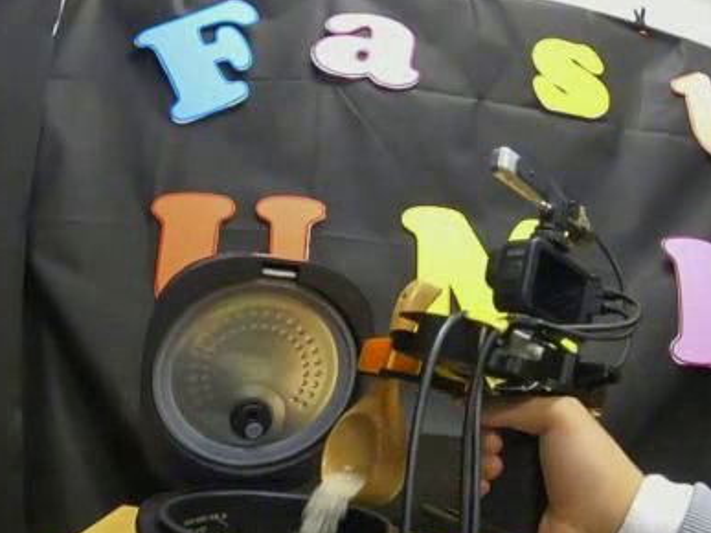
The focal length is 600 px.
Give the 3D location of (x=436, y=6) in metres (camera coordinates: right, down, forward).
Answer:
(0.220, -0.717, 1.278)

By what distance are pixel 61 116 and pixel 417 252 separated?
79.2cm

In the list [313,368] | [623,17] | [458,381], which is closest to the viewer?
[458,381]

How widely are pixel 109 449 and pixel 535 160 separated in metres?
1.083

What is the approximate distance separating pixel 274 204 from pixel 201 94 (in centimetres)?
33.0

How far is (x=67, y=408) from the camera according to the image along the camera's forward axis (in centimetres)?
96.0

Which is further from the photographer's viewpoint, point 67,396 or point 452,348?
point 67,396

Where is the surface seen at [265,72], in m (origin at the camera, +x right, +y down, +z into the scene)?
(-0.169, -0.480, 1.194)

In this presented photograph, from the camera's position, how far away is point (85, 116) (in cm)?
110.6

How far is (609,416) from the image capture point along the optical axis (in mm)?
1051

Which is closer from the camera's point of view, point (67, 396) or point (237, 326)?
point (237, 326)

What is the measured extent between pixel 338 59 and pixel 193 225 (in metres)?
0.525

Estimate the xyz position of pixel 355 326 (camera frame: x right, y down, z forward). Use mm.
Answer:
(0, 63, 551)

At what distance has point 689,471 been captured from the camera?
1.031 m

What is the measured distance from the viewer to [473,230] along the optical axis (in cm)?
114.7

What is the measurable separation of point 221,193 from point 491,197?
20.91 inches

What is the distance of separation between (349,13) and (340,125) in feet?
1.162

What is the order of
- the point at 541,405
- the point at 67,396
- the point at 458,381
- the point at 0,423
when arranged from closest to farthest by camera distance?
1. the point at 541,405
2. the point at 458,381
3. the point at 0,423
4. the point at 67,396

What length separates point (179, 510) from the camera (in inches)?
17.81

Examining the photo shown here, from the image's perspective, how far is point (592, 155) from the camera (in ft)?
3.997

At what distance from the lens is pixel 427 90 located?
1215 mm

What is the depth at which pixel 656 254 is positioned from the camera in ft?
3.791

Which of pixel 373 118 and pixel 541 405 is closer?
pixel 541 405
